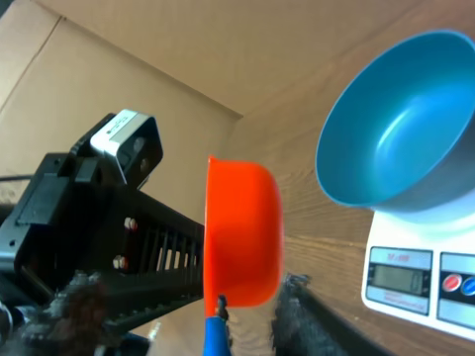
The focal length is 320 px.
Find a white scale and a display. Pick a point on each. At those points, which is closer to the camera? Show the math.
White scale: pixel (438, 253), depth ≈ 27.4 cm
Display: pixel (397, 278), depth ≈ 30.4 cm
Comparison: 27.4 < 30.4
Closer: white scale
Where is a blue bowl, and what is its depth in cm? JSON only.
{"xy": [412, 139], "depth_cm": 32.7}
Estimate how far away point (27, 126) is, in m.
0.884
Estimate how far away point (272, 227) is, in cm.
11.6
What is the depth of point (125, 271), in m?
0.150
